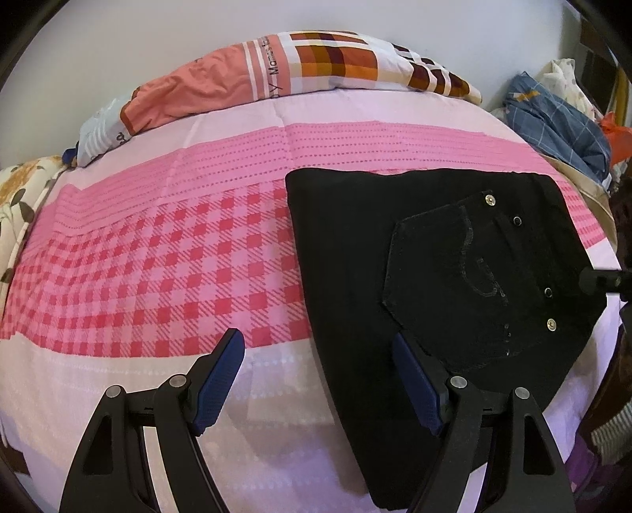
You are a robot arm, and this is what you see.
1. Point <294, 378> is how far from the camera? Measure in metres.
about 0.142 metres
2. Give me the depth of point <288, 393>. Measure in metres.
about 0.137 metres
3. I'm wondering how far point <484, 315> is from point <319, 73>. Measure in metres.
about 0.495 metres
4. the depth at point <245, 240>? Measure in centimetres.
about 20.2 centimetres
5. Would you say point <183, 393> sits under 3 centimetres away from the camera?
no
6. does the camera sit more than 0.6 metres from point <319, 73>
no
